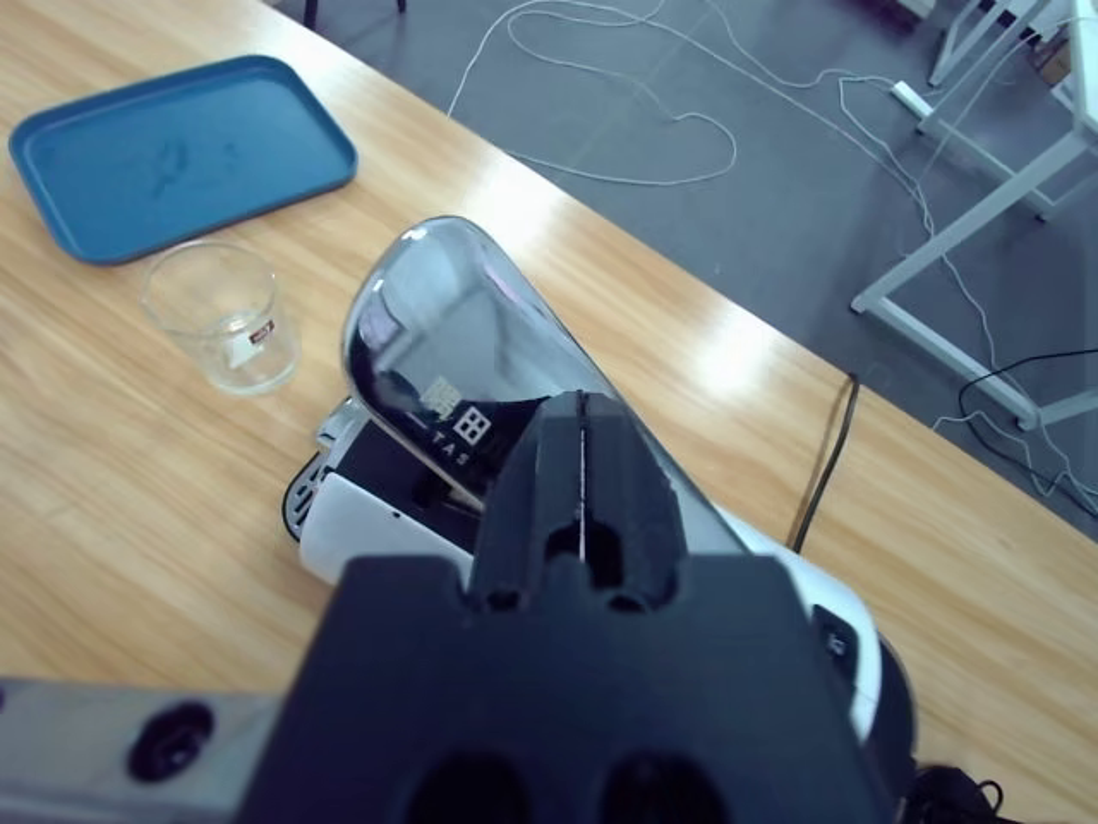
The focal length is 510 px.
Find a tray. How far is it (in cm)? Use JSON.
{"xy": [131, 170], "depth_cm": 40.4}
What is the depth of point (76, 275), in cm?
36.5
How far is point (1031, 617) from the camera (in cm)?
47.3
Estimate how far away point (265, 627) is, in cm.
31.8
